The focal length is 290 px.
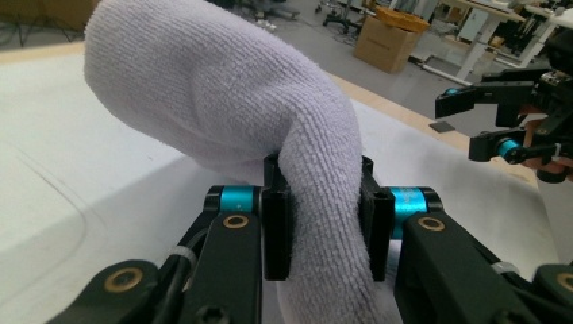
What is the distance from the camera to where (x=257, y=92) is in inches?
3.41

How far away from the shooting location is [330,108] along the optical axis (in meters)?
0.087

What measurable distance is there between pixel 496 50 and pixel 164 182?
5096 millimetres

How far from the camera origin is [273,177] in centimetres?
8.4

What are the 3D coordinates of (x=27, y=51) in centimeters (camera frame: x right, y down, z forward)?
(-29.0, -12.3, 32.6)

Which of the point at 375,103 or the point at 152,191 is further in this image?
the point at 375,103

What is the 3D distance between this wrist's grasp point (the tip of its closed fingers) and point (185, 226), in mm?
110

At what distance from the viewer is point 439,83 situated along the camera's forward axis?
2725 mm

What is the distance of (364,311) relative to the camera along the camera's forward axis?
7.5 centimetres

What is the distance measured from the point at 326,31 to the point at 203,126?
3.435 metres

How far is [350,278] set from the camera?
7.5cm

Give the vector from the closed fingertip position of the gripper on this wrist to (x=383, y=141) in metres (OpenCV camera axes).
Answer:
(0.100, -0.031, 0.220)

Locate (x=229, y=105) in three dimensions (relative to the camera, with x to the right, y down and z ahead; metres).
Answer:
(-0.017, -0.017, 0.088)

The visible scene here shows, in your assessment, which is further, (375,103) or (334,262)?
(375,103)

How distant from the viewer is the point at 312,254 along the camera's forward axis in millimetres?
78

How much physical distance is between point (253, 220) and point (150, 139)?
0.202m

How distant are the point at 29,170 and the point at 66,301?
0.103 meters

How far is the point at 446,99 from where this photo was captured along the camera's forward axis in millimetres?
303

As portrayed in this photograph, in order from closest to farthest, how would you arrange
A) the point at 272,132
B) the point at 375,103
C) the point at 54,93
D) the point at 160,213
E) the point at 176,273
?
the point at 176,273
the point at 272,132
the point at 160,213
the point at 54,93
the point at 375,103

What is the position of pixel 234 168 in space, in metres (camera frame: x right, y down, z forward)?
(-0.020, 0.002, 0.111)

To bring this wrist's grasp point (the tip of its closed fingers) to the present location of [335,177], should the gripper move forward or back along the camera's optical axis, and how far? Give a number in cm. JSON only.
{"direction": "back", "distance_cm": 3.4}

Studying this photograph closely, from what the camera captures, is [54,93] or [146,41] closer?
[146,41]

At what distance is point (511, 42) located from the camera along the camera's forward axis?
154.47 inches

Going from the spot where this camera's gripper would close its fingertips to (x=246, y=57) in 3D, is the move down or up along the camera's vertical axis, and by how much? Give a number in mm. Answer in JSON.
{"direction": "up", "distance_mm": 39}

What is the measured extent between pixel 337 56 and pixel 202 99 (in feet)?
8.984

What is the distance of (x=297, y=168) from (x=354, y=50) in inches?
113.90

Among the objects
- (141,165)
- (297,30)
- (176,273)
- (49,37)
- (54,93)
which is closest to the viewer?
(176,273)
